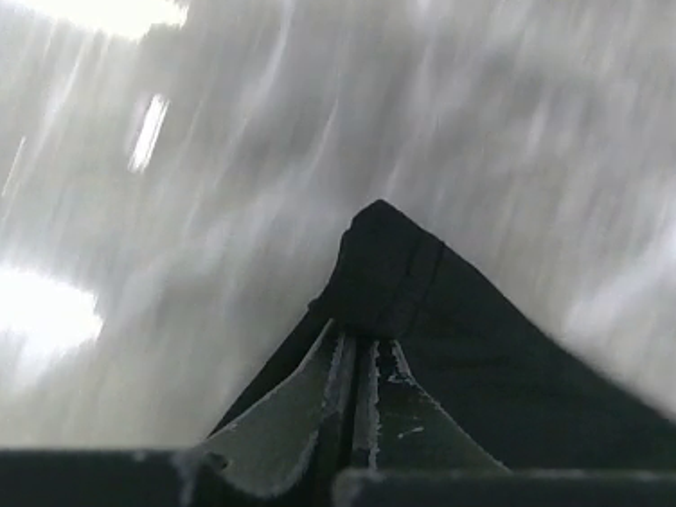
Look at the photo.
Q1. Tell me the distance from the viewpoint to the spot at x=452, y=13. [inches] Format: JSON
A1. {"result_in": 6.6}

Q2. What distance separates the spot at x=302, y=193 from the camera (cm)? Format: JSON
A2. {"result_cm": 17.2}

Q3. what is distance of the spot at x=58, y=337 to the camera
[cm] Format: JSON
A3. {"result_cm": 17.1}

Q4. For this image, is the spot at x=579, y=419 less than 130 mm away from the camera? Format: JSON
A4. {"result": false}

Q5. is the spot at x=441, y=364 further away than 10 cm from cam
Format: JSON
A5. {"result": true}

